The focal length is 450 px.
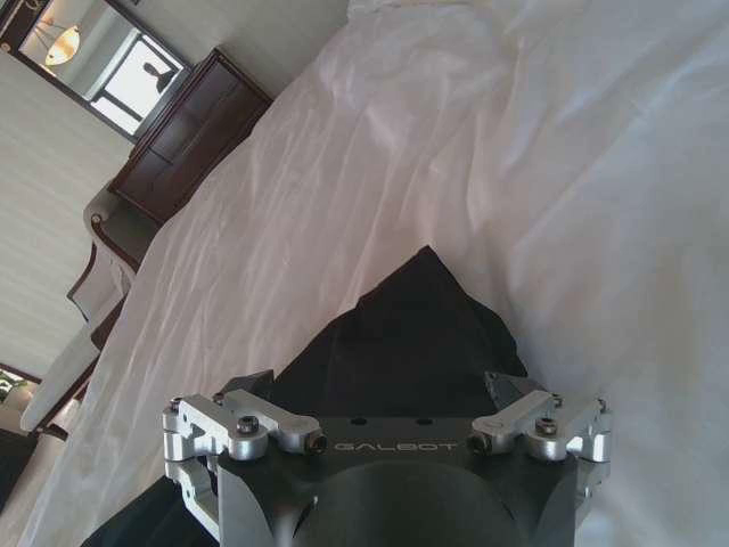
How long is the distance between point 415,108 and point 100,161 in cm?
336.3

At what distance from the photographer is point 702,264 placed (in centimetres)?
22.8

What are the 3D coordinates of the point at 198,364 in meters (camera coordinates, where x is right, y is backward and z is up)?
(-0.224, -0.620, -0.122)

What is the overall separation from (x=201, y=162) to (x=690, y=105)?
3020 millimetres

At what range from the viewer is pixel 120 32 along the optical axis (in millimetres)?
2875

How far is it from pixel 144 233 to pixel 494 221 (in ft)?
10.593

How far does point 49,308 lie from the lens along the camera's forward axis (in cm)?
367.0

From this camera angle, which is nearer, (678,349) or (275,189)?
(678,349)

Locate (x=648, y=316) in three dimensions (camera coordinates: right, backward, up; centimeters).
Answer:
(15.3, -23.4, -2.1)

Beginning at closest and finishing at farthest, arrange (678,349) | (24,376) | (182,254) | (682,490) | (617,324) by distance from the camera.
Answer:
(682,490)
(678,349)
(617,324)
(182,254)
(24,376)

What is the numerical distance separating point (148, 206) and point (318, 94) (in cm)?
236.1

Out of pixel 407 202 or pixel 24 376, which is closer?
pixel 407 202

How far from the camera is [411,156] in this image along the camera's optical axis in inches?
20.56

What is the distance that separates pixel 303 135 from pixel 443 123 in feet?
1.595

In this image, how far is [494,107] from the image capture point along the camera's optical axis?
16.83 inches

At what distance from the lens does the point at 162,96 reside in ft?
10.183

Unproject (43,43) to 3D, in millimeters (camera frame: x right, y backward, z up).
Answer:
(-2000, -2804, 1476)

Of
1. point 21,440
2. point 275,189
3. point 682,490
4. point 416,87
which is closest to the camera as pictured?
point 682,490

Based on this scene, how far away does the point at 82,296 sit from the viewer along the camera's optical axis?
3.566 meters

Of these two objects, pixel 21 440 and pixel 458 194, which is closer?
pixel 458 194

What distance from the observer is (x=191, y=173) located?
2.968m

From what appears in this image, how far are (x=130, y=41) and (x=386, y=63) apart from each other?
2.899 metres

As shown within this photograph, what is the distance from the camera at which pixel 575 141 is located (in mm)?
324
